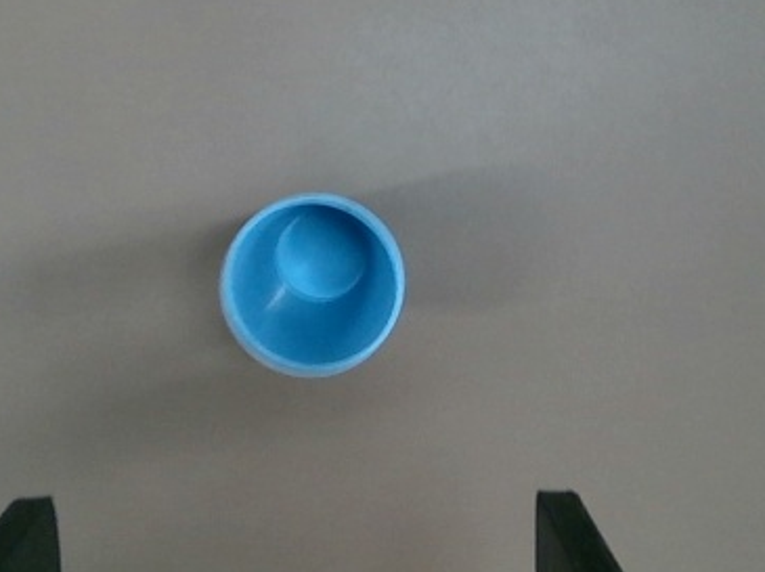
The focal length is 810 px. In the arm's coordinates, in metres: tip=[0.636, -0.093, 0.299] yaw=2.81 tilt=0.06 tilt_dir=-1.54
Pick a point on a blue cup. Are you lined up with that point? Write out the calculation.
Blue cup: pixel (315, 277)
Spot straight below the gripper: (338, 284)
Gap right in the picture ≈ -0.013 m
Gap up in the picture ≈ 0.004 m
Picture right, in the arm's axes = (cos(yaw), sin(yaw)) = (cos(2.81), sin(2.81)) = (-0.946, 0.326)
Picture up, in the arm's axes = (-sin(yaw), cos(yaw)) = (-0.326, -0.946)
Move = gap right × picture right + gap up × picture up = -0.013 × (-0.946, 0.326) + 0.004 × (-0.326, -0.946) = (0.011, -0.008) m
New position = tip + move = (0.636, -0.093) + (0.011, -0.008) = (0.647, -0.101) m
Length of the move = √(0.011² + (-0.008)²) = 0.014 m
Lined up (within 0.02 m)? 0.014 < 0.02, so yes
